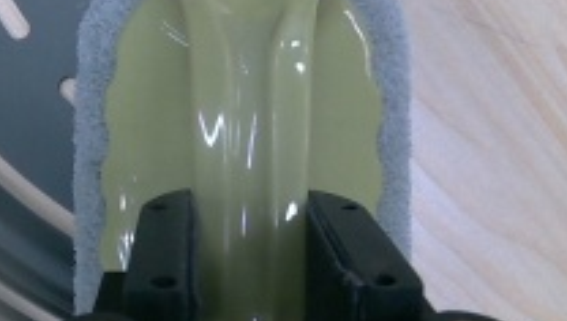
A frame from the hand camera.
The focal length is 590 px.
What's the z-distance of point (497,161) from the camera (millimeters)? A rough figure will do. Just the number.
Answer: 245
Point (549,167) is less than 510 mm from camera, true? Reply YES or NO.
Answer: YES
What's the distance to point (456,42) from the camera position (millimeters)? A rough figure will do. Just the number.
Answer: 239
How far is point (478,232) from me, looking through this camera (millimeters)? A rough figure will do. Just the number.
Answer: 245
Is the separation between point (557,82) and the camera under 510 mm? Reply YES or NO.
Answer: YES
